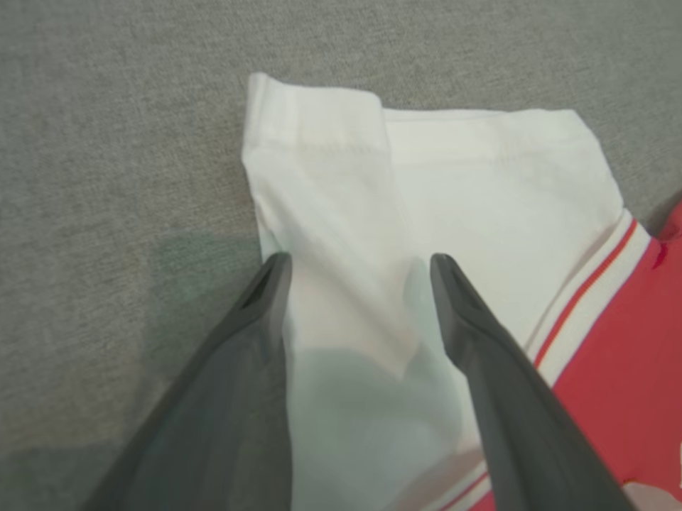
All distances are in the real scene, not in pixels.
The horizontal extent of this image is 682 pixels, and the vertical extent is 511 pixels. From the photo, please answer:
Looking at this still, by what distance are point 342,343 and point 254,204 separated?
50 millimetres

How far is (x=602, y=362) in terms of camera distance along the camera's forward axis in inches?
5.15

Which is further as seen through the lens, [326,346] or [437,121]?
[437,121]

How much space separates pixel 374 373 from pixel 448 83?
112 mm

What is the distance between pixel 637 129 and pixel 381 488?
7.70 inches

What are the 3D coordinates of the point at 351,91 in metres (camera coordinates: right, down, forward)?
(0.004, -0.057, 0.117)

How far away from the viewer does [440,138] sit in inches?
4.96

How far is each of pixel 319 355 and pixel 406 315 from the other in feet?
0.10

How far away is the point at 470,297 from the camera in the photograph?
0.08 m

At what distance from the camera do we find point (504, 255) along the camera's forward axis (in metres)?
0.13

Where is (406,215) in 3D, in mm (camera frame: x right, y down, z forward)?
(22, -14, 117)

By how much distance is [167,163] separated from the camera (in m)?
0.10

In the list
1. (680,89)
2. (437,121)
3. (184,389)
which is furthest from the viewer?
(680,89)

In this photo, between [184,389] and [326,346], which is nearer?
[184,389]

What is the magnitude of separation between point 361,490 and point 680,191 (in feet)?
0.66

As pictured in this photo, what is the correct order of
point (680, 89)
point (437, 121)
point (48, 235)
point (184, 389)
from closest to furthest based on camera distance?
point (184, 389) < point (48, 235) < point (437, 121) < point (680, 89)

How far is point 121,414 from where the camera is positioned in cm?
8.9

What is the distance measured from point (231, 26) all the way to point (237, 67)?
0.65 inches

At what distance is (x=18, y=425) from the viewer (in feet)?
0.27

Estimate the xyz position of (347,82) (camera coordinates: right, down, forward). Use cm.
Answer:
(0.2, -6.2, 12.1)

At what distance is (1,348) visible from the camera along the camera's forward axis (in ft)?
0.28

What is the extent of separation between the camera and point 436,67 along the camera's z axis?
13.2 cm

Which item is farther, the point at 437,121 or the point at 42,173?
the point at 437,121
